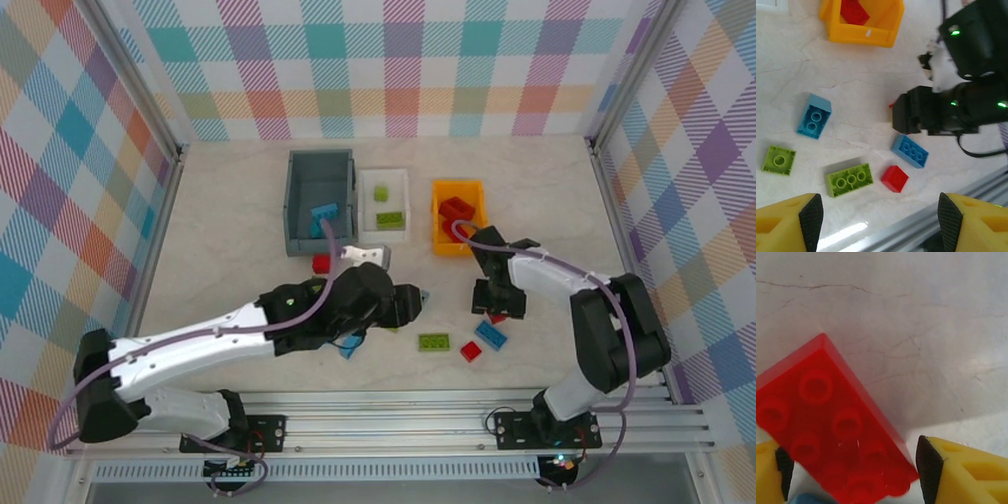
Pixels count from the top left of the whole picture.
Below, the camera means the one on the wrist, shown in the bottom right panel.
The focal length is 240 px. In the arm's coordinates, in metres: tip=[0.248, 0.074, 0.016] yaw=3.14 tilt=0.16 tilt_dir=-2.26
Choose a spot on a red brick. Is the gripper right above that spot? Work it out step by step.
Red brick: pixel (827, 420)
Where the gripper would land: (854, 449)
Error right in the picture ≈ -0.009 m
Error up in the picture ≈ 0.022 m
Picture right, in the arm's axes = (cos(yaw), sin(yaw)) = (cos(3.14), sin(3.14)) = (-1.000, 0.002)
Picture up, in the arm's axes = (-sin(yaw), cos(yaw)) = (-0.002, -1.000)
Move = error right * picture right + error up * picture up = -0.009 * (-1.000, 0.002) + 0.022 * (-0.002, -1.000) = (0.009, -0.022) m
Goal = tip + move = (0.248, 0.074) + (0.009, -0.022) = (0.257, 0.052) m
Distance to move = sqrt(0.009^2 + (-0.022)^2) = 0.024 m
Lined up (within 0.02 m)? 0.024 >= 0.02, so no
